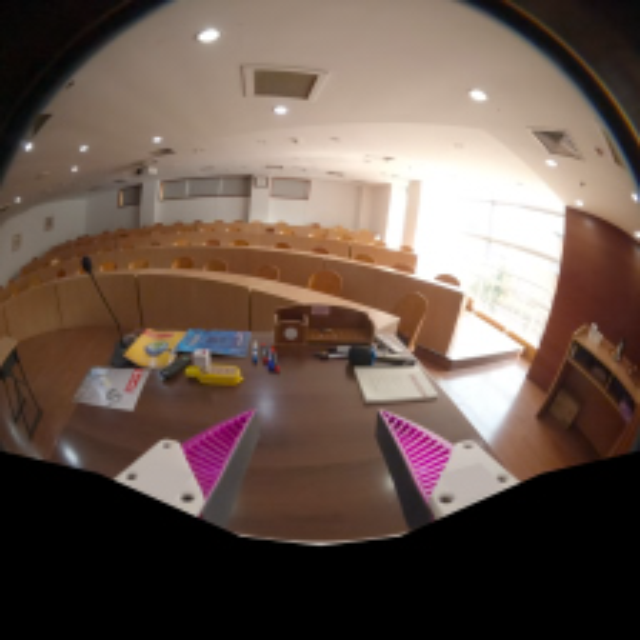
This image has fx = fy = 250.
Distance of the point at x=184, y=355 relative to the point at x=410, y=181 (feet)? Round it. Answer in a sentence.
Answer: It comes to 21 ft.
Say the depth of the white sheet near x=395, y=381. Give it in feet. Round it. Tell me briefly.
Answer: About 3 ft from the camera.
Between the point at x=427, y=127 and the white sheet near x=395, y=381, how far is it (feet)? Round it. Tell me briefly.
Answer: Best guess: 8 ft.
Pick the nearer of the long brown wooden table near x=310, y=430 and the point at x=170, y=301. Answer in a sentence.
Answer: The long brown wooden table near x=310, y=430 is closer.
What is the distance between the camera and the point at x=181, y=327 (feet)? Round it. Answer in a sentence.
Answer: The point at x=181, y=327 sits about 8 ft away.
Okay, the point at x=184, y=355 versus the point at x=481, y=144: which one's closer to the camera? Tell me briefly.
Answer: the point at x=184, y=355
